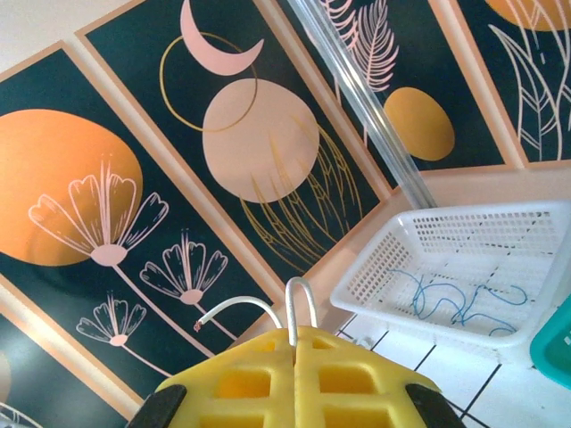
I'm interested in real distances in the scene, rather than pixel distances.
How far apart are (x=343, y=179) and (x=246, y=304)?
1.147 feet

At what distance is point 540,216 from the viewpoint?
1.734ft

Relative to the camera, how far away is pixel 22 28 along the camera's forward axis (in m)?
0.550

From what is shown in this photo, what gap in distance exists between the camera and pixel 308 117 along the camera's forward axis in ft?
2.505

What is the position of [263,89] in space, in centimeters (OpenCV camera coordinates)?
(-4.4, -26.3, 72.1)

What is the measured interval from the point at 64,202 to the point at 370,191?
62.7 cm

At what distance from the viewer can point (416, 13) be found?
57.8 centimetres

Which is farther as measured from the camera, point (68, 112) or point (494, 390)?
point (68, 112)

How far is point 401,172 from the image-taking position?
0.850m

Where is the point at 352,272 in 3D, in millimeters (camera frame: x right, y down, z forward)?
(132, 107, 690)

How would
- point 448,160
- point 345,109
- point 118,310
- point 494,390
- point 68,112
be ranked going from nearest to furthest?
point 494,390, point 68,112, point 118,310, point 448,160, point 345,109

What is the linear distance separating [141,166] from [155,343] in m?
0.335

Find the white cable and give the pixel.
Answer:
[291, 308]

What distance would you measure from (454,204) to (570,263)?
411mm

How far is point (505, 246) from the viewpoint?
60.4cm

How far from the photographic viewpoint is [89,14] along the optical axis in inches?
23.06

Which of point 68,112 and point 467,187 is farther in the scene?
point 467,187

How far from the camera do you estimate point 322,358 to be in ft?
0.238
